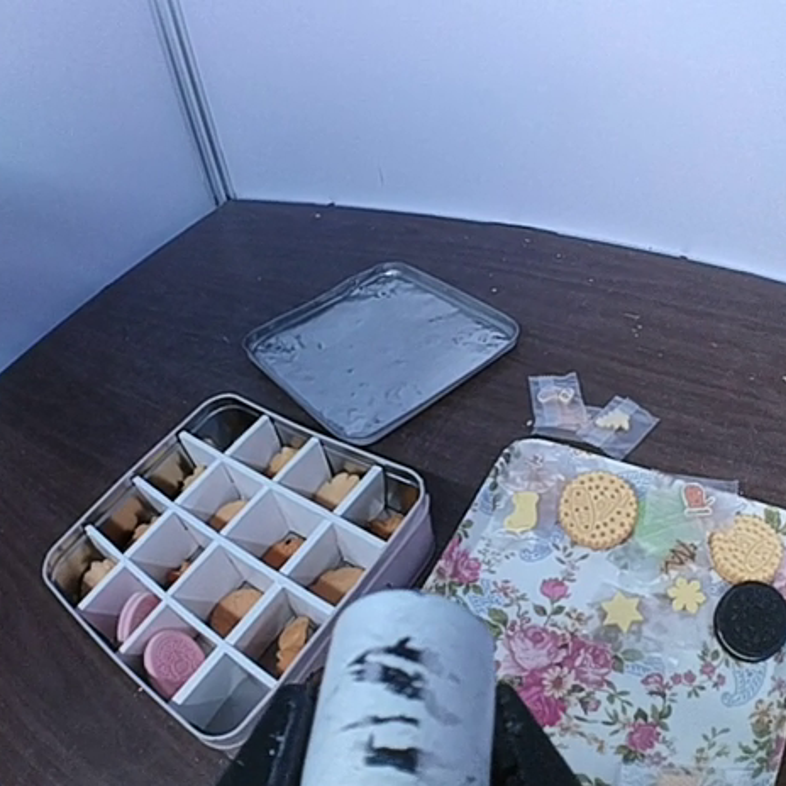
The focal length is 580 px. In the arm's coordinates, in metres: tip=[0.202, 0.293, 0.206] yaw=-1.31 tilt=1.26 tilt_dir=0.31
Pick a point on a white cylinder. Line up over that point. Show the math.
White cylinder: at (402, 736)
Spot straight below the gripper: (399, 709)
Gap right in the picture ≈ 0.004 m
Gap up in the picture ≈ -0.012 m
Picture right, in the arm's axes = (cos(yaw), sin(yaw)) = (cos(-1.31), sin(-1.31)) = (0.258, -0.966)
Picture up, in the arm's axes = (-sin(yaw), cos(yaw)) = (0.966, 0.258)
Move = gap right × picture right + gap up × picture up = 0.004 × (0.258, -0.966) + (-0.012) × (0.966, 0.258) = (-0.011, -0.007) m
Goal = tip + move = (0.202, 0.293) + (-0.011, -0.007) = (0.191, 0.286) m
Distance to move = √((-0.011)² + (-0.007)²) = 0.013 m
Lined up already (within 0.02 m)? 0.013 < 0.02, so yes
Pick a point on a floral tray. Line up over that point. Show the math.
Floral tray: at (658, 719)
Spot straight below the gripper: (399, 709)
Gap right in the picture ≈ 0.101 m
Gap up in the picture ≈ 0.039 m
Picture right, in the arm's axes = (cos(yaw), sin(yaw)) = (cos(-1.31), sin(-1.31)) = (0.258, -0.966)
Picture up, in the arm's axes = (-sin(yaw), cos(yaw)) = (0.966, 0.258)
Move = gap right × picture right + gap up × picture up = 0.101 × (0.258, -0.966) + 0.039 × (0.966, 0.258) = (0.064, -0.088) m
Goal = tip + move = (0.202, 0.293) + (0.064, -0.088) = (0.266, 0.205) m
Distance to move = √(0.064² + (-0.088)²) = 0.109 m
Lined up already (within 0.02 m)? 0.109 ≥ 0.02, so no
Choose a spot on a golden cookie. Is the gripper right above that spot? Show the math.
Golden cookie: at (597, 512)
Spot straight below the gripper: (399, 709)
Gap right in the picture ≈ 0.091 m
Gap up in the picture ≈ 0.163 m
Picture right, in the arm's axes = (cos(yaw), sin(yaw)) = (cos(-1.31), sin(-1.31)) = (0.258, -0.966)
Picture up, in the arm's axes = (-sin(yaw), cos(yaw)) = (0.966, 0.258)
Move = gap right × picture right + gap up × picture up = 0.091 × (0.258, -0.966) + 0.163 × (0.966, 0.258) = (0.181, -0.046) m
Goal = tip + move = (0.202, 0.293) + (0.181, -0.046) = (0.383, 0.247) m
Distance to move = √(0.181² + (-0.046)²) = 0.187 m
Lined up (within 0.02 m)? 0.187 ≥ 0.02, so no
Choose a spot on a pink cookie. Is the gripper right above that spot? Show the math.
Pink cookie: at (171, 653)
Spot straight below the gripper: (399, 709)
Gap right in the picture ≈ -0.148 m
Gap up in the picture ≈ 0.082 m
Picture right, in the arm's axes = (cos(yaw), sin(yaw)) = (cos(-1.31), sin(-1.31)) = (0.258, -0.966)
Picture up, in the arm's axes = (-sin(yaw), cos(yaw)) = (0.966, 0.258)
Move = gap right × picture right + gap up × picture up = -0.148 × (0.258, -0.966) + 0.082 × (0.966, 0.258) = (0.041, 0.164) m
Goal = tip + move = (0.202, 0.293) + (0.041, 0.164) = (0.243, 0.457) m
Distance to move = √(0.041² + 0.164²) = 0.169 m
Lined up (within 0.02 m)? 0.169 ≥ 0.02, so no
